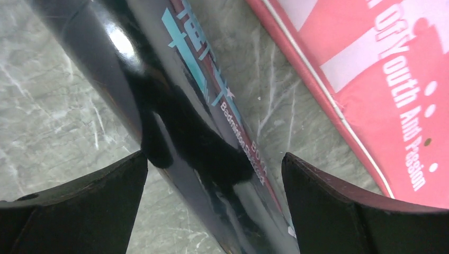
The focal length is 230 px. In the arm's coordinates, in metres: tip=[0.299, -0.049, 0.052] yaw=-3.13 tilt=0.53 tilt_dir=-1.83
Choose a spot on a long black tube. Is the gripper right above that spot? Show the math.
Long black tube: pixel (136, 45)
Where the gripper would land: (214, 155)
Error right in the picture ≈ -0.036 m
Error up in the picture ≈ 0.068 m
Picture right, in the arm's axes = (cos(yaw), sin(yaw)) = (cos(-3.13), sin(-3.13)) = (-1.000, -0.012)
Picture up, in the arm's axes = (-sin(yaw), cos(yaw)) = (0.012, -1.000)
Move = error right × picture right + error up × picture up = -0.036 × (-1.000, -0.012) + 0.068 × (0.012, -1.000) = (0.037, -0.068) m
New position = tip + move = (0.299, -0.049) + (0.037, -0.068) = (0.336, -0.117) m
Distance to move = √(0.037² + (-0.068)²) = 0.077 m
Lined up (within 0.02 m)? 0.077 ≥ 0.02, so no
